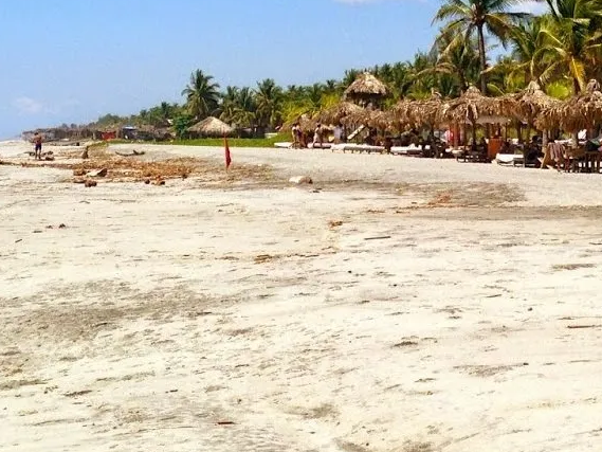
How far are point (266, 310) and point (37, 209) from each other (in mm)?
11400

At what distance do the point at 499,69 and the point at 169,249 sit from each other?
4300cm

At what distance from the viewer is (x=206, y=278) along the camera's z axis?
9.87m

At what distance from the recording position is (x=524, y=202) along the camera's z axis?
55.2ft

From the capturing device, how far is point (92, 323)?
27.1 feet

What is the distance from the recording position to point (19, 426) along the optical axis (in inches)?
222

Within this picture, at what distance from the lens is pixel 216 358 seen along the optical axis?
6.95 meters

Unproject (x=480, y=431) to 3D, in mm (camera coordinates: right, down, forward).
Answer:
(780, 891, 4894)

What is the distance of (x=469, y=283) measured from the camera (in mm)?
8562

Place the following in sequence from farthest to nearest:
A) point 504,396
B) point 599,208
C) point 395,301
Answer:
point 599,208, point 395,301, point 504,396

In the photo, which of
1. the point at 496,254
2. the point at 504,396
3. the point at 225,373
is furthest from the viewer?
the point at 496,254

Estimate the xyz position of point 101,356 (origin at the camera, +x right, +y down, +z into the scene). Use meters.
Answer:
(-1.23, 0.81, 7.24)

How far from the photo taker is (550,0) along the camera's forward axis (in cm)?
4139

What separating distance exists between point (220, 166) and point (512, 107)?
29.2 feet

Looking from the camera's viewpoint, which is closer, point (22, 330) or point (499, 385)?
point (499, 385)

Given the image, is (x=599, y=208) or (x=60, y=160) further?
(x=60, y=160)

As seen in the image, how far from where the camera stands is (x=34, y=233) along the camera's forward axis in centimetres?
1456

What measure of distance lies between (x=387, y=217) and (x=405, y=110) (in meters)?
28.4

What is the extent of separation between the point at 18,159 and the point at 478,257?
42.9m

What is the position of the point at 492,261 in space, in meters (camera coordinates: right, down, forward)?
(1.63, 0.31, 9.65)

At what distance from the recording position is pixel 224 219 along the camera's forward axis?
15363 mm

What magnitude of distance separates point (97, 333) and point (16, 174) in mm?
26335

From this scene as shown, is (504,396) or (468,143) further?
(468,143)
